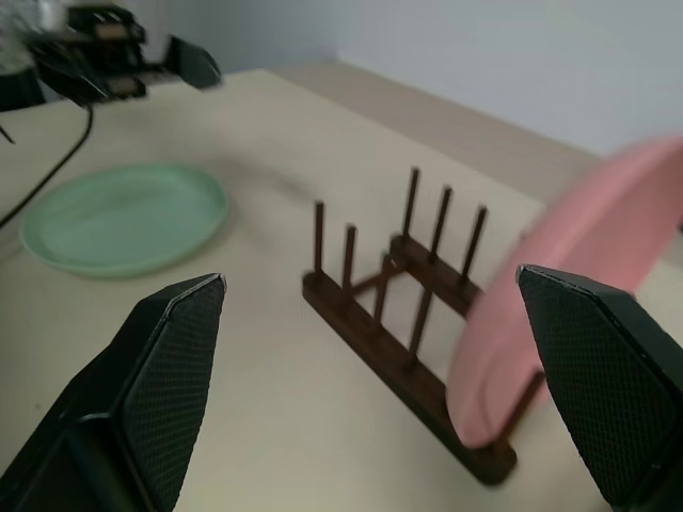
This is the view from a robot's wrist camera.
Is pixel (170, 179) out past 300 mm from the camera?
yes
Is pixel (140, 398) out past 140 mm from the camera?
no
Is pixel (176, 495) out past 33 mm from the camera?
yes
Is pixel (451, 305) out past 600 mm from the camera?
no
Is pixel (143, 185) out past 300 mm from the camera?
yes
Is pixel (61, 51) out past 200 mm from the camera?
yes
